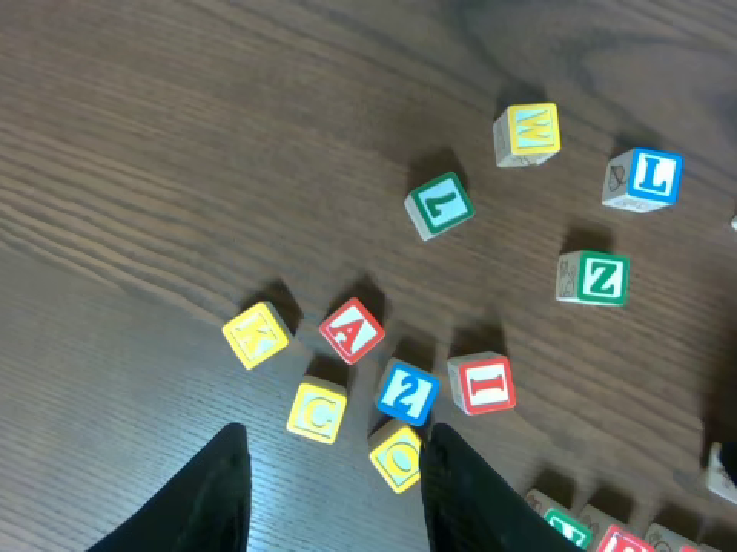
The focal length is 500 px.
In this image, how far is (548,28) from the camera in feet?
1.128

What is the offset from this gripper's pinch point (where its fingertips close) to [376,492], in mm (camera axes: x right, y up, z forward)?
(13, -106, 227)

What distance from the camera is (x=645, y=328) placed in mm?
338

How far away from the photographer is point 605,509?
331 mm

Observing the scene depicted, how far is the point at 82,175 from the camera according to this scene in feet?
1.047

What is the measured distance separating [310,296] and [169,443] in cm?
13.3

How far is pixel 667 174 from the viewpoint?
0.312 metres

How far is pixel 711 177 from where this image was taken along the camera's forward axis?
346mm

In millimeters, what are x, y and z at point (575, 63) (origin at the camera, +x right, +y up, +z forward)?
(138, 143, 344)

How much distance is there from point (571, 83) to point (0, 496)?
0.466 m

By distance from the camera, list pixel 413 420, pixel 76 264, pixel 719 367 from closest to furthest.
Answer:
pixel 413 420
pixel 76 264
pixel 719 367

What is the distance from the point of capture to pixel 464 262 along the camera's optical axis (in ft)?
1.091

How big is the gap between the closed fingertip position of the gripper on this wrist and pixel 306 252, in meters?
0.239

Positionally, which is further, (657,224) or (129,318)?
(657,224)

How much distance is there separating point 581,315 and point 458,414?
10.4 cm

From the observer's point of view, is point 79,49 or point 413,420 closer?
point 413,420

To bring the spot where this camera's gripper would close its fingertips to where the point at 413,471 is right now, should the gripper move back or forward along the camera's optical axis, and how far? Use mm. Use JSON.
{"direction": "forward", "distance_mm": 200}

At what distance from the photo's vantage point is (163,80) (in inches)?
12.82

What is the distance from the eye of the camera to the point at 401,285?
329 mm

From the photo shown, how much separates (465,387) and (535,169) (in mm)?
151

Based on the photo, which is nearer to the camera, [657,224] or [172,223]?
[172,223]

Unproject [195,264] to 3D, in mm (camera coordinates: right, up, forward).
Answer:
(-114, 8, 321)

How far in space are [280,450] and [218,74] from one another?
0.253m

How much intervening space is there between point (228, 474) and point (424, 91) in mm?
309

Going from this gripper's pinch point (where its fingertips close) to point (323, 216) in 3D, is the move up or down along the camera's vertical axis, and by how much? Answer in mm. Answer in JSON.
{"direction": "up", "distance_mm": 73}

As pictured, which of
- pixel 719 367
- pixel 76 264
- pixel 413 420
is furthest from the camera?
pixel 719 367

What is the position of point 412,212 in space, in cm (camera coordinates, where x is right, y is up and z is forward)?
(2.7, 4.0, 31.8)
